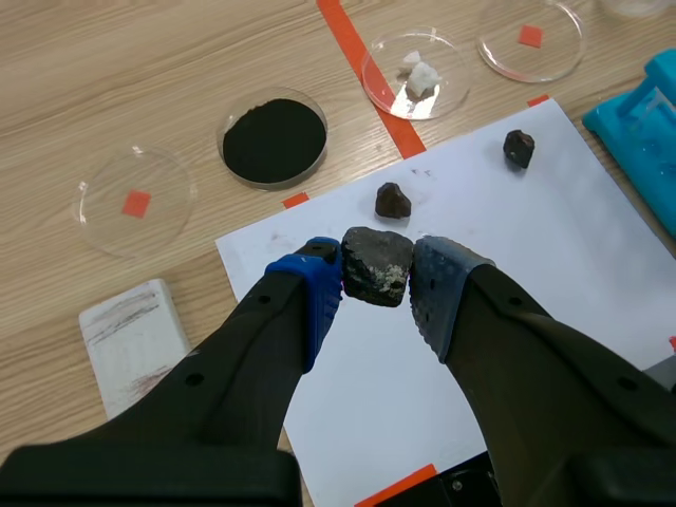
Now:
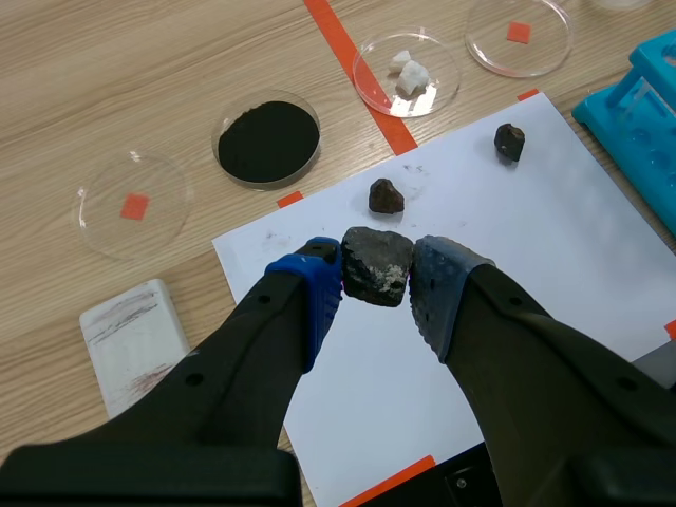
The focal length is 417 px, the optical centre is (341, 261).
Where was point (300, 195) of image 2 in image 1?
[306, 197]
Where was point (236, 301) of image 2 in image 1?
[238, 302]
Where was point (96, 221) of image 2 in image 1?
[97, 217]
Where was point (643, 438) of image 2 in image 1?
on the gripper
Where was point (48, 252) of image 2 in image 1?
[46, 248]
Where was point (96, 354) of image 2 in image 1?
[95, 354]
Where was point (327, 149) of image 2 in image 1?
[334, 150]
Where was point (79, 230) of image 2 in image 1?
[79, 226]
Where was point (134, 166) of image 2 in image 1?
[136, 162]
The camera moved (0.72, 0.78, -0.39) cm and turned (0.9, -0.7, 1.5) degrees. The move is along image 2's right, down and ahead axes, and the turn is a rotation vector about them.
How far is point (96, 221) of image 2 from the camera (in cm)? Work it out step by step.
In image 1: (97, 217)
Lens distortion: small
Corrected for the turn = (97, 217) rotated by (-0.9, 0.7, -1.5) degrees = (103, 230)
Disparity in y = 230 - 221 = 9 px, too small to triangulate
Estimated depth ≈ 32.7 cm
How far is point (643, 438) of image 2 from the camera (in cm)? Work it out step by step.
In image 1: it moves with the camera, so can't triangulate
Estimated depth ≈ 6.3 cm
